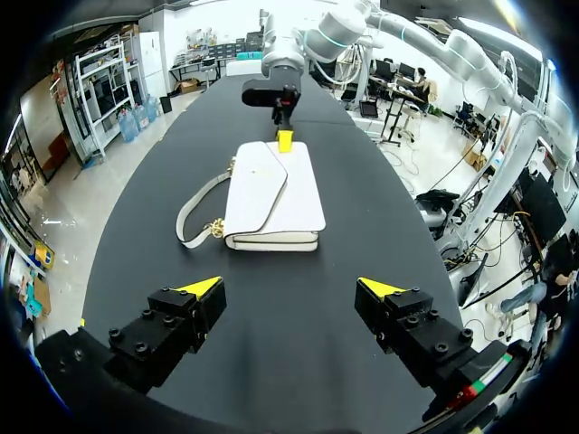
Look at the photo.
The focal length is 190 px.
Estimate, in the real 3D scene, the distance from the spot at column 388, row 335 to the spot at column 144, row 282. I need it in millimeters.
About 324 mm apart.
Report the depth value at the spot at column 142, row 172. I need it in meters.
About 0.395 m from the camera.
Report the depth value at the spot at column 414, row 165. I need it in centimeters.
191.1 cm.
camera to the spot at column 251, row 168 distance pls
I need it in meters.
I'd say 0.311 m.
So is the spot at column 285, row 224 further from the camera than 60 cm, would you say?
No.
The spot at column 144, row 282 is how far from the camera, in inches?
It's roughly 8.9 in from the lens.
